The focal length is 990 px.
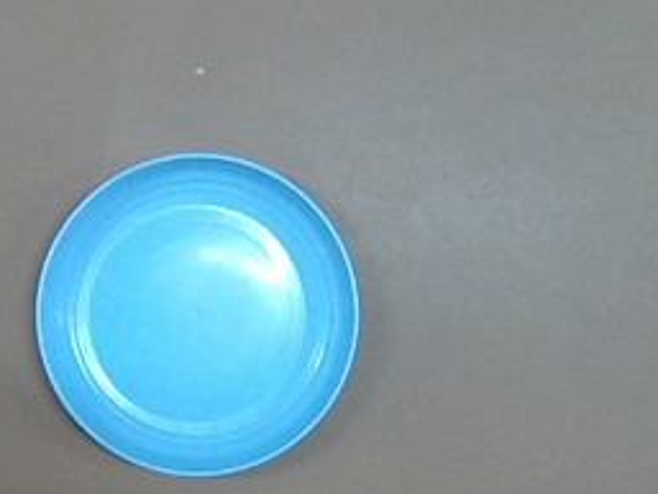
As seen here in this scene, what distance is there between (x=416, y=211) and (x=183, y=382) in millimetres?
181

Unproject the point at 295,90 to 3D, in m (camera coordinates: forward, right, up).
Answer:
(0.638, -0.023, 0.096)

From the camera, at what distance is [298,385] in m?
0.620

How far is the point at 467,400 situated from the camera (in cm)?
64.2

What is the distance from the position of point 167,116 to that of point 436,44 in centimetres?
17.2

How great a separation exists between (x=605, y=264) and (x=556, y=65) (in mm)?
127

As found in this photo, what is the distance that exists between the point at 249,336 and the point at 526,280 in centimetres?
17.7

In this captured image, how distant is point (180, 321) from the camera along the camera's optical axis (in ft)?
2.022

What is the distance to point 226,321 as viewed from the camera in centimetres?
62.0

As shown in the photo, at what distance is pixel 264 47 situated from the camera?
0.637 m

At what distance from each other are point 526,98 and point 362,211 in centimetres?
12.2

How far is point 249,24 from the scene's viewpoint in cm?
63.7

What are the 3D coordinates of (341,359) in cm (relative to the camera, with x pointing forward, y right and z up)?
(61.6, 0.7, -7.0)

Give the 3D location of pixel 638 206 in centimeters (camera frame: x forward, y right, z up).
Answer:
(65.7, 19.0, 2.3)

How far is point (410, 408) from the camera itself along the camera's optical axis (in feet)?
2.094

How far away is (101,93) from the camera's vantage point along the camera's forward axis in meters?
0.625

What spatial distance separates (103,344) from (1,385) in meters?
0.074

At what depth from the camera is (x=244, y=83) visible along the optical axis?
0.635 meters
